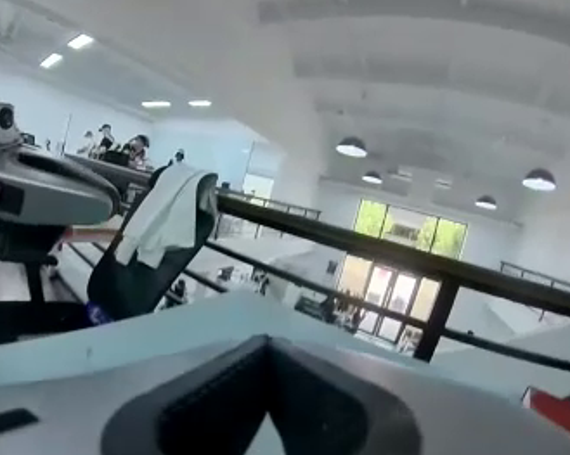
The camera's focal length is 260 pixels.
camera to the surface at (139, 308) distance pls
Seen from the camera, the surface at (139, 308) lies at a depth of 81.6 centimetres.
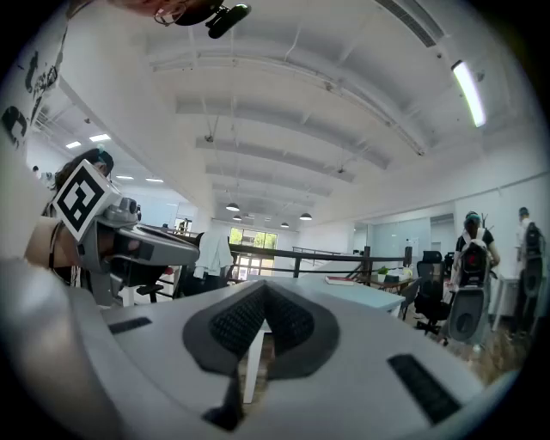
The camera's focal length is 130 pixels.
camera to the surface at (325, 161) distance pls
Seen from the camera, the surface at (325, 161) lies at a depth of 405.4 centimetres.
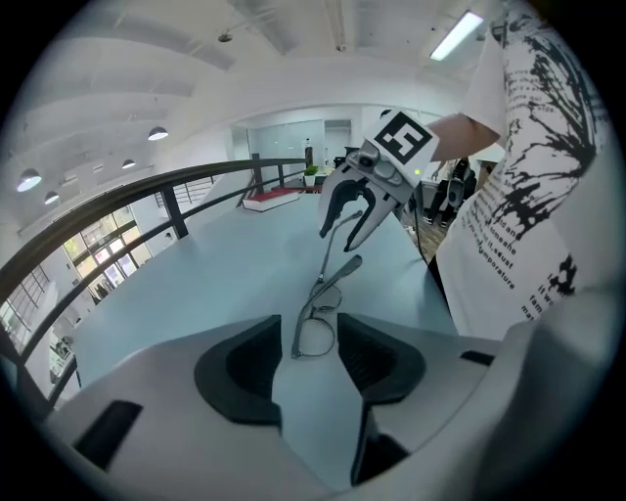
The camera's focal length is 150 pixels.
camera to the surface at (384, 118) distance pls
Seen from the camera, the surface at (384, 118) lies at a depth of 14.1 centimetres.
